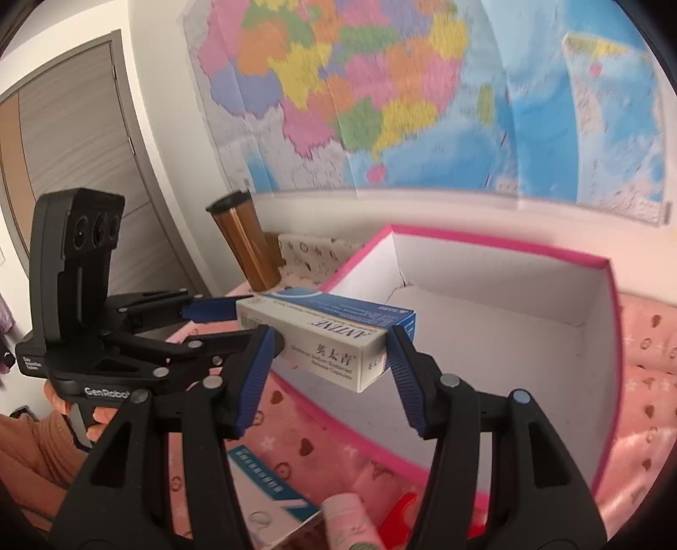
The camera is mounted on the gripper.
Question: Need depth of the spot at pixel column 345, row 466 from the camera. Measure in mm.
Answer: 194

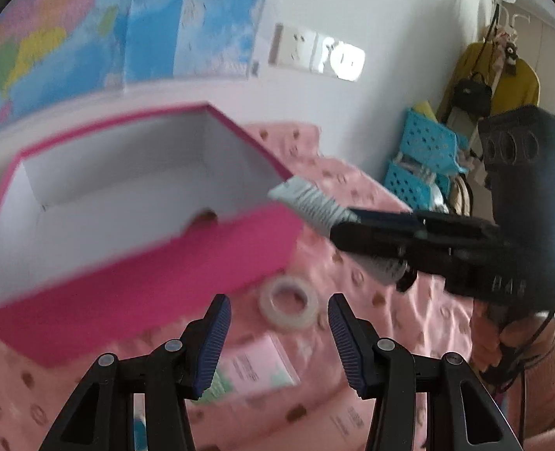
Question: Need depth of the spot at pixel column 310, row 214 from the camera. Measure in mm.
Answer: 133

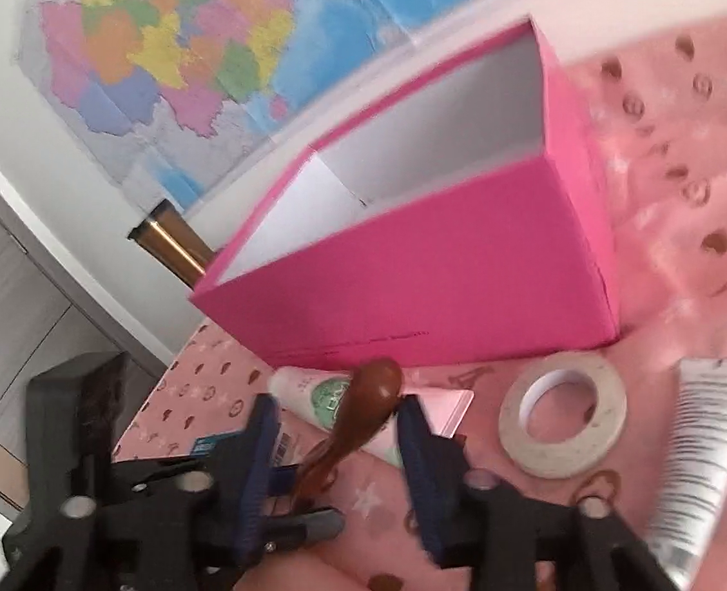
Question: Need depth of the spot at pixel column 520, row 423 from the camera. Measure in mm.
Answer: 157

